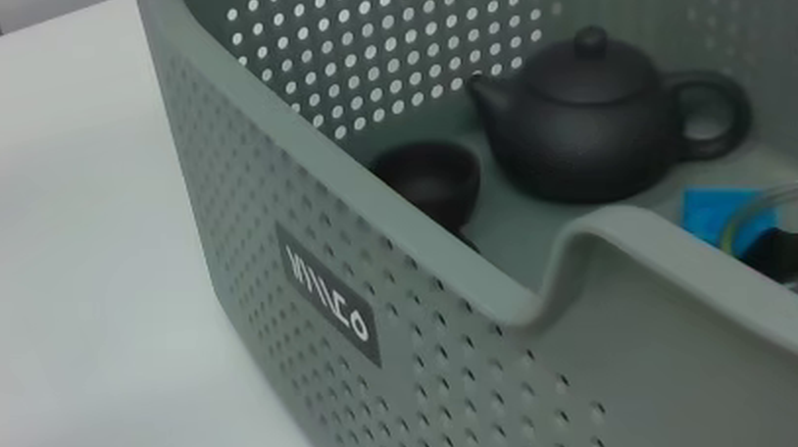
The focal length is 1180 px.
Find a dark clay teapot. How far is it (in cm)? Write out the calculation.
Location: (589, 124)
Edge pixels: (498, 161), (697, 73)
Apparent span = √((697 − 498)² + (161 − 73)²) = 218 px
Actual span ≈ 9.2 cm
Distance from the camera = focal length × actual span / apparent span = 1180 × 9.2 / 218 = 49.8 cm
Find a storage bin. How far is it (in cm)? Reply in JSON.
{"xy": [620, 446], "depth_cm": 23.2}
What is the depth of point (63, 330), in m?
0.504
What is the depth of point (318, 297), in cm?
34.1
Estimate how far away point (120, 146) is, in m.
0.614
